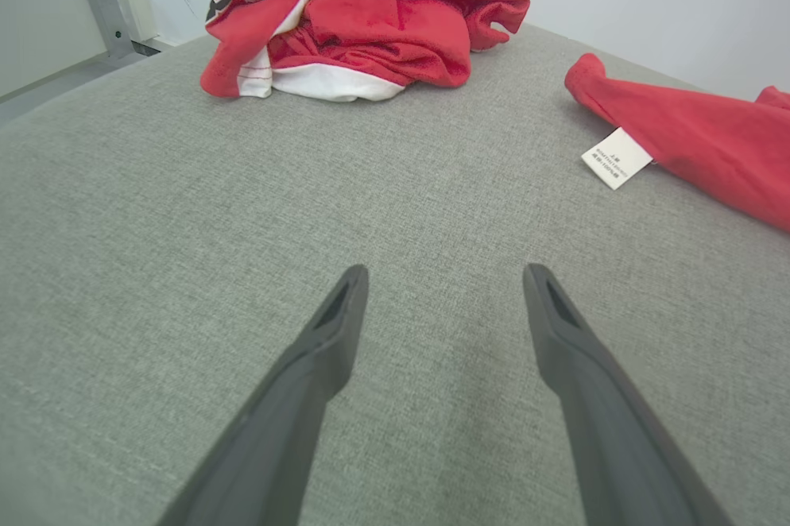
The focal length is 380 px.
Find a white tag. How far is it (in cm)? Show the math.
Position in the image: (616, 158)
Opposite edges: (602, 140), (631, 175)
Apparent size = sqrt((631 - 602)^2 + (175 - 140)^2) = 45 px
Physical size ≈ 2.5 cm
Depth = focal length * physical size / apparent size = 380 * 2.5 / 45 = 21.1 cm
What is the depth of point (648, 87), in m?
0.21
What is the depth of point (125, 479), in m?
0.12
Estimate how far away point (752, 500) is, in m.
0.13
